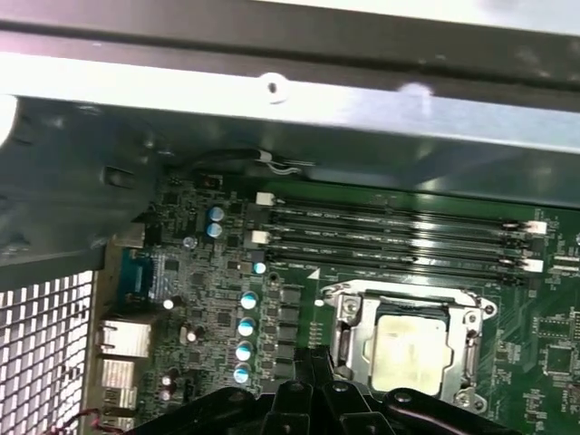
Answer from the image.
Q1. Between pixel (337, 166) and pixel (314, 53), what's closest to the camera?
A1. Pixel (314, 53).

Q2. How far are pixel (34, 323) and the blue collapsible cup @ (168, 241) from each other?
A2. I don't see any blue collapsible cup in this image.

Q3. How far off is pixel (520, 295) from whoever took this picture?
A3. Approx. 20.9 centimetres.

